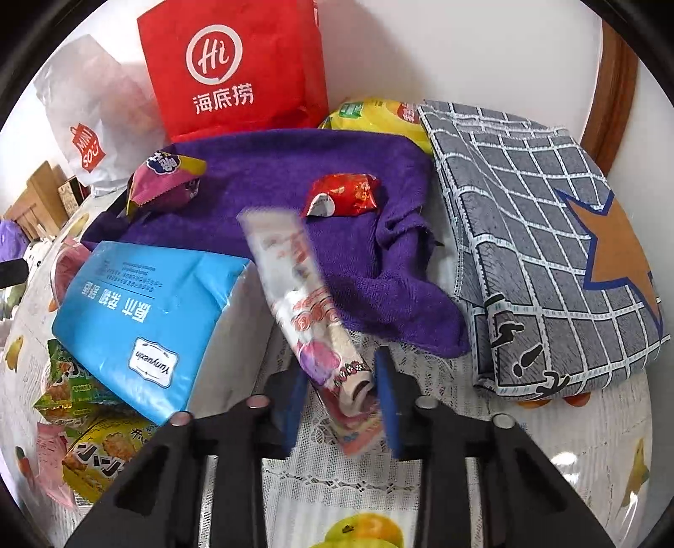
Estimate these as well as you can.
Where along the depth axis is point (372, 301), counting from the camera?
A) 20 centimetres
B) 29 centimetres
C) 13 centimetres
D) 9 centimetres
C)
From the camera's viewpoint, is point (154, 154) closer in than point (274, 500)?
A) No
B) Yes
A)
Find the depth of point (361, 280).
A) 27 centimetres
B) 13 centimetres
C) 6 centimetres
B)
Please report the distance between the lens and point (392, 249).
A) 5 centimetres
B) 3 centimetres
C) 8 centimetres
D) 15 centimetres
D)
